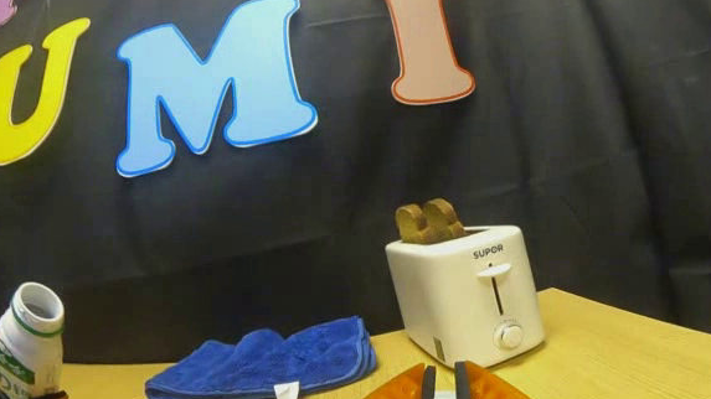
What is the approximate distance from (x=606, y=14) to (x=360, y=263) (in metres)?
0.68

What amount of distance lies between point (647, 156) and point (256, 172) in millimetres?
648

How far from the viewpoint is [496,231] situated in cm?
41.8

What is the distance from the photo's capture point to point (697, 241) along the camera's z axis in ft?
1.36

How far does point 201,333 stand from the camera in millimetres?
619

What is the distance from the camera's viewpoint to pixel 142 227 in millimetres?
618

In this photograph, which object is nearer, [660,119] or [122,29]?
[660,119]

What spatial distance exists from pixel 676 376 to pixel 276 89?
724 mm

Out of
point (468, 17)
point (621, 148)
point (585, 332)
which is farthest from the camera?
point (468, 17)

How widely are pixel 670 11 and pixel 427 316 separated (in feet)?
2.07

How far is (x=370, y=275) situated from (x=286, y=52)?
1.561ft

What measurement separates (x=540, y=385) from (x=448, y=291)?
14.9 centimetres

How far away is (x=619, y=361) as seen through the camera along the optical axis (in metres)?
0.30

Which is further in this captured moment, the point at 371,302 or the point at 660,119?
the point at 371,302

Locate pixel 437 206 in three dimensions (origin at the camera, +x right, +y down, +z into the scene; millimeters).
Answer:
(106, 10, 506)

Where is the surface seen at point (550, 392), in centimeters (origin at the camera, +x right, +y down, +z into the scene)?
(17.1, 20.7, 29.4)

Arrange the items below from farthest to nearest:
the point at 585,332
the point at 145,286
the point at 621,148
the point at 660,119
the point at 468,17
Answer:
the point at 468,17, the point at 145,286, the point at 621,148, the point at 660,119, the point at 585,332

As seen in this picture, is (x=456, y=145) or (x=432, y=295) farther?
(x=456, y=145)

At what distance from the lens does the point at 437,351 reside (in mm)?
431

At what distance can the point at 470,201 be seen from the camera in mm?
696

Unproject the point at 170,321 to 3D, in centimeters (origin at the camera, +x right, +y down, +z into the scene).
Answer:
(-33.7, 23.9, 61.6)

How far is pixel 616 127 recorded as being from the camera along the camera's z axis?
22.03 inches

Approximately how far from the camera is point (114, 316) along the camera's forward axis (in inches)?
23.97
